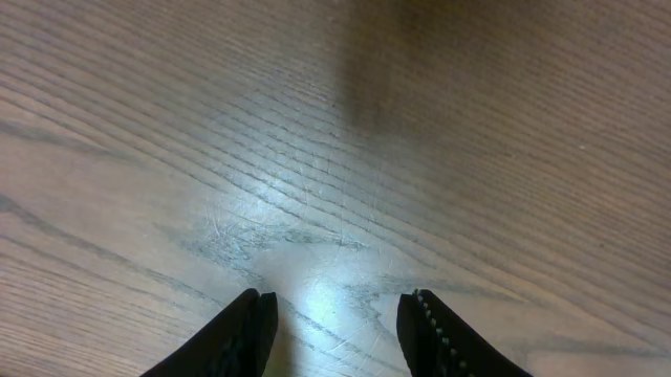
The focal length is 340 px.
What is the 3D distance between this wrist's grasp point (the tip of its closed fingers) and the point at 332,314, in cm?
13.6

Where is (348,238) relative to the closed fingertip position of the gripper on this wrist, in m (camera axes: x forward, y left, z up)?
(0.109, -0.007, 0.004)

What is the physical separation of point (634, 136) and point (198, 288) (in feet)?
0.882

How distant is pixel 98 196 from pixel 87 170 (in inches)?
0.64

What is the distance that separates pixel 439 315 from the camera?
0.077 meters

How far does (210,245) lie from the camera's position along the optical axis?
20.9 cm

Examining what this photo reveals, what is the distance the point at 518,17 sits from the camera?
0.165 m

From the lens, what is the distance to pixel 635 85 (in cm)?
17.3

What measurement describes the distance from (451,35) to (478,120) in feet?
0.151

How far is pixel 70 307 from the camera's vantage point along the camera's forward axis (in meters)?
0.226

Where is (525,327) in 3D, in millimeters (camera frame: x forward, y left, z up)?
(222, -123, -91)

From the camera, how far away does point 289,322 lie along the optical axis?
0.225m

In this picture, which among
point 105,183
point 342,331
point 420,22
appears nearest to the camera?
point 420,22

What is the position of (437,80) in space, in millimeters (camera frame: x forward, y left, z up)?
(175, -51, 56)

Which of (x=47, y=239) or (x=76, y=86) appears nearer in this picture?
(x=76, y=86)

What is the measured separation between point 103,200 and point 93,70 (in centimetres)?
7.4

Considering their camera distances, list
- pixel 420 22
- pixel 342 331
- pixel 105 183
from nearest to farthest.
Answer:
1. pixel 420 22
2. pixel 105 183
3. pixel 342 331

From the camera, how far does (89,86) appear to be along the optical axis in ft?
0.590

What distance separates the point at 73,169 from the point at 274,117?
0.122m

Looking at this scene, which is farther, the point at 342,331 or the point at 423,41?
the point at 342,331

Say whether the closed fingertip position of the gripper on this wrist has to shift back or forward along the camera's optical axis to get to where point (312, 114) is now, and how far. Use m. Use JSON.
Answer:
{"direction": "forward", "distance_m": 0.087}

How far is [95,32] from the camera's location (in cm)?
17.1

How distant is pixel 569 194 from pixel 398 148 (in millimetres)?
102

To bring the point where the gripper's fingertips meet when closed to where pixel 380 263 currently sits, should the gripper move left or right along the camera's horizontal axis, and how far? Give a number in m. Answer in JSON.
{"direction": "right", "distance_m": 0.027}

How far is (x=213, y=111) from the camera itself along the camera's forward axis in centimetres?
18.3

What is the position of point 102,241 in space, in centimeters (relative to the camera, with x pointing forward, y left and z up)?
(21.0, 14.7, -3.3)

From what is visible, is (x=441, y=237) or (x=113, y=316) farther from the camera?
(x=113, y=316)
